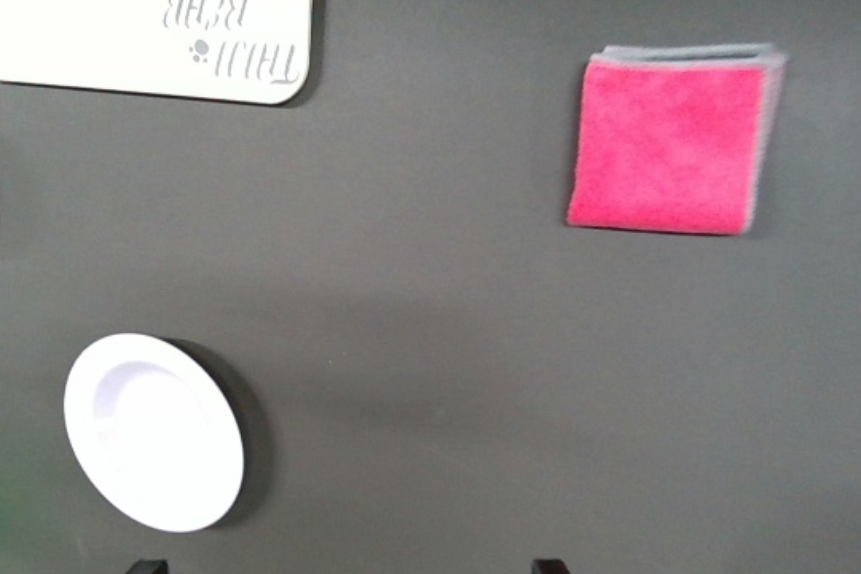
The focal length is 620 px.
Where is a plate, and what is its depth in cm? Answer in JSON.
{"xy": [153, 431], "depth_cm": 66.8}
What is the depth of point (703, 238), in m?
0.45
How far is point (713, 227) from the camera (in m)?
0.43
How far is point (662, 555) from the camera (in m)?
0.53
